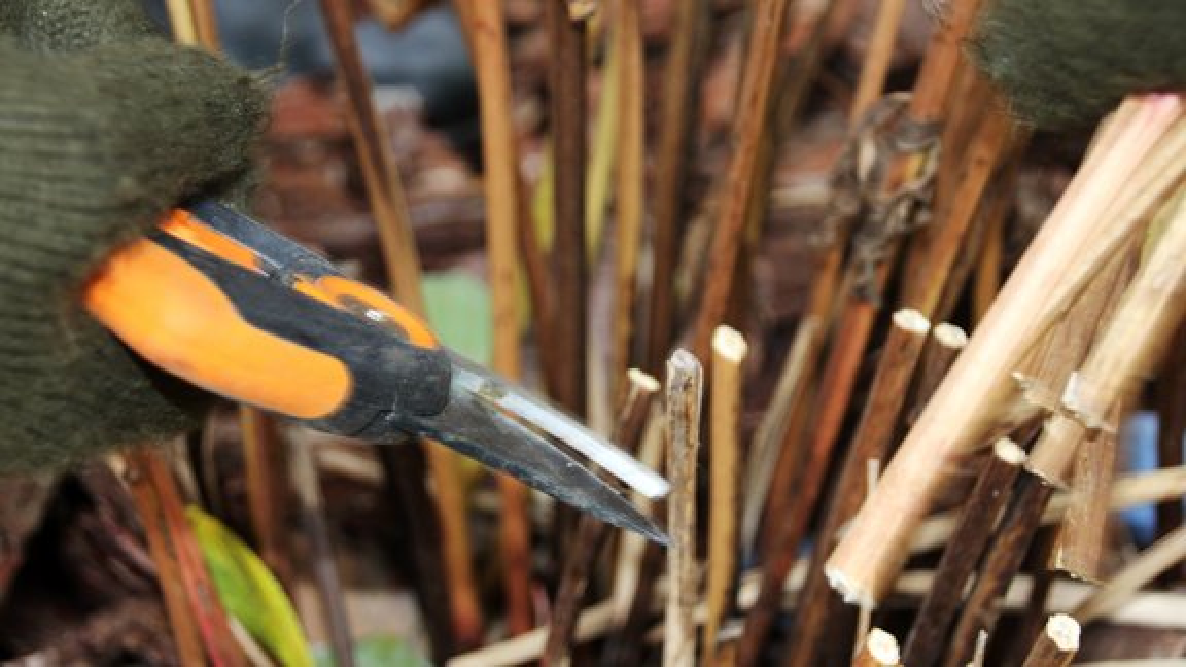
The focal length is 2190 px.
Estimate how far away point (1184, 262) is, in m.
0.45
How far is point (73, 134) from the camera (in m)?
0.42
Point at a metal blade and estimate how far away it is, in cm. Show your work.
Position in the image: (530, 460)
Edges: (414, 418), (666, 536)
Apparent size = sqrt((666 - 414)^2 + (536 - 418)^2) = 278 px
Real size ≈ 6.0 cm
Depth = focal length * real size / apparent size = 2190 * 6.0 / 278 = 47.3 cm
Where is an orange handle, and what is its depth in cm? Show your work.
Position in the image: (211, 334)
Edges: (99, 270), (338, 406)
Apparent size = sqrt((338 - 99)^2 + (406 - 270)^2) = 275 px
Real size ≈ 5.5 cm
Depth = focal length * real size / apparent size = 2190 * 5.5 / 275 = 43.8 cm
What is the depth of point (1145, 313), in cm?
45.7
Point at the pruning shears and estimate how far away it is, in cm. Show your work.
Position in the image: (340, 355)
Edges: (114, 256), (661, 495)
Apparent size = sqrt((661 - 114)^2 + (495 - 256)^2) = 597 px
Real size ≈ 12.3 cm
Depth = focal length * real size / apparent size = 2190 * 12.3 / 597 = 45.1 cm
